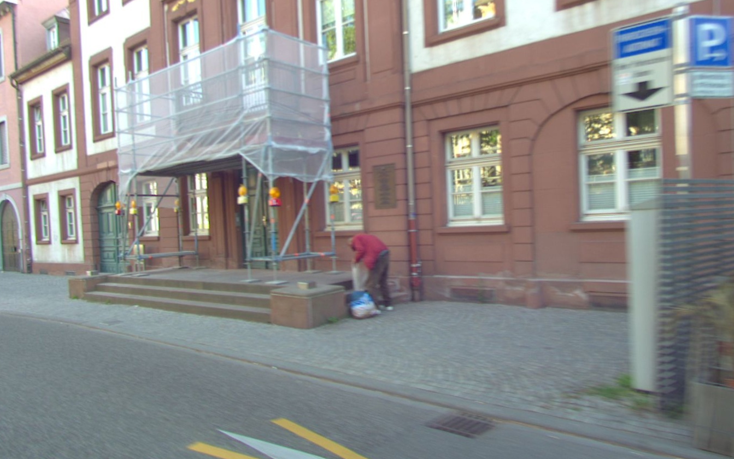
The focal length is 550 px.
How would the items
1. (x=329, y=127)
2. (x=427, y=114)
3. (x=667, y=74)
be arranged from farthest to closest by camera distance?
(x=329, y=127)
(x=427, y=114)
(x=667, y=74)

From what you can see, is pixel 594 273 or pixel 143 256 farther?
pixel 143 256

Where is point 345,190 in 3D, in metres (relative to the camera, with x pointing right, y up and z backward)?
(-0.48, 0.86, -12.28)

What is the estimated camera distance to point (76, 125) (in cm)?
1915

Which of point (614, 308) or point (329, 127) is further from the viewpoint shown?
point (329, 127)

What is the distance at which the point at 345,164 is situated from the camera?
40.1 feet

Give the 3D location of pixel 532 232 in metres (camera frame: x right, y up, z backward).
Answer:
(2.65, -0.05, -8.78)

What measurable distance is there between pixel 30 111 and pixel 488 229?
2060 centimetres

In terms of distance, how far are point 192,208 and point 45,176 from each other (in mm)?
9876

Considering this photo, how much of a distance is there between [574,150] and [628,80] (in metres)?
3.62

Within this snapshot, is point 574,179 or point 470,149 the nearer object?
point 574,179

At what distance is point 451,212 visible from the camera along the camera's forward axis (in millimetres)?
9992

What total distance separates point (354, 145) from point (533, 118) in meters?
3.63

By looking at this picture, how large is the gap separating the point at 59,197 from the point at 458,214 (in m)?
16.9

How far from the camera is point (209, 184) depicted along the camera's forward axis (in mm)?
13959

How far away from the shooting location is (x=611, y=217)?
823 centimetres

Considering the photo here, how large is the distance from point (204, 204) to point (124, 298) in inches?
142

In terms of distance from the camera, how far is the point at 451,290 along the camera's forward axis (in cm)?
976

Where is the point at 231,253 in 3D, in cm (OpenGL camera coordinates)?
(-333, -57, -1338)

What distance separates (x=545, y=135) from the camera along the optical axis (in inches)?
339

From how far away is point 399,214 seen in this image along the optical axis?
33.3ft

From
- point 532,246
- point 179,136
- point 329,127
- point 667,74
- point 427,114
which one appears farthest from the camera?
point 179,136

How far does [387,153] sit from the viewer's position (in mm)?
10257
